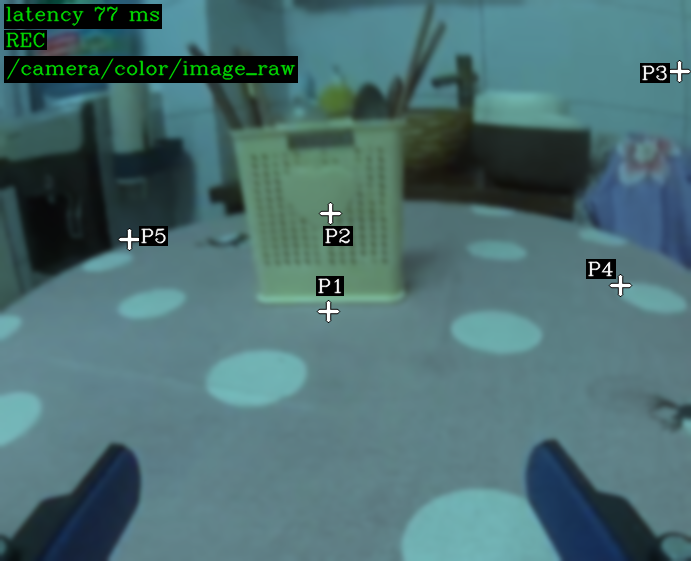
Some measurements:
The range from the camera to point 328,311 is 16.1 inches.
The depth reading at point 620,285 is 16.9 inches.
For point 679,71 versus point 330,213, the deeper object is point 679,71.
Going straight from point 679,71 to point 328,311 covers 50.0 inches.
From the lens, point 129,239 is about 42.0 inches away.
